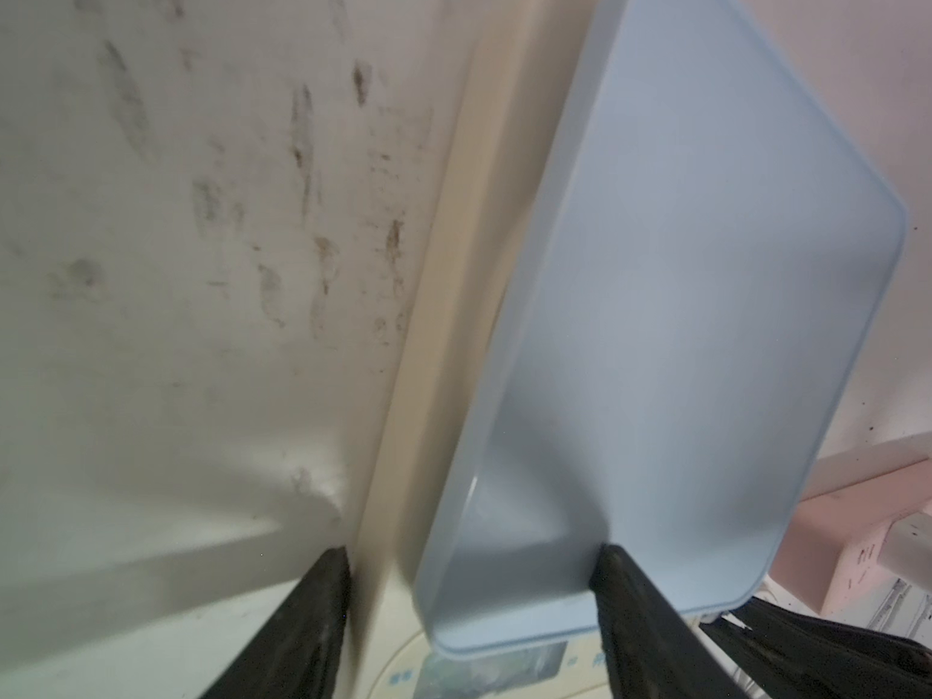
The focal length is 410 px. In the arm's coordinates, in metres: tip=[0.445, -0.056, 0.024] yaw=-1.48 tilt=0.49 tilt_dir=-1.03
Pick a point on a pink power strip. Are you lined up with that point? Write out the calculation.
Pink power strip: pixel (827, 568)
Where the gripper would land: (476, 568)
Offset right in the picture ≈ 0.183 m
Offset up in the picture ≈ -0.076 m
Picture right, in the arm's axes = (cos(yaw), sin(yaw)) = (cos(-1.48), sin(-1.48)) = (0.091, -0.996)
Picture up, in the arm's axes = (-sin(yaw), cos(yaw)) = (0.996, 0.091)
Move = offset right * picture right + offset up * picture up = 0.183 * (0.091, -0.996) + (-0.076) * (0.996, 0.091) = (-0.059, -0.189) m
Goal = tip + move = (0.445, -0.056) + (-0.059, -0.189) = (0.386, -0.245) m
Length of the move = sqrt((-0.059)^2 + (-0.189)^2) = 0.198 m
Lined up (within 0.02 m)? 0.198 >= 0.02, so no
